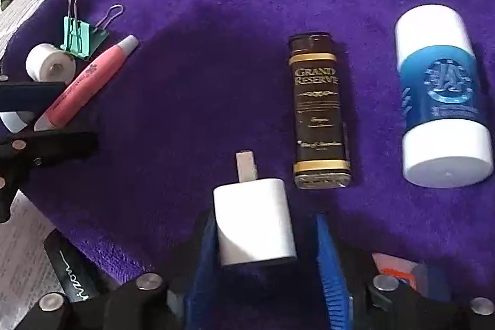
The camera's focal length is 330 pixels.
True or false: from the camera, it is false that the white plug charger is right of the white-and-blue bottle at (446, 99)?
true
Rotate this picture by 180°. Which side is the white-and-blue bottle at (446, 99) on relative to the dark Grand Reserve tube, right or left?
left
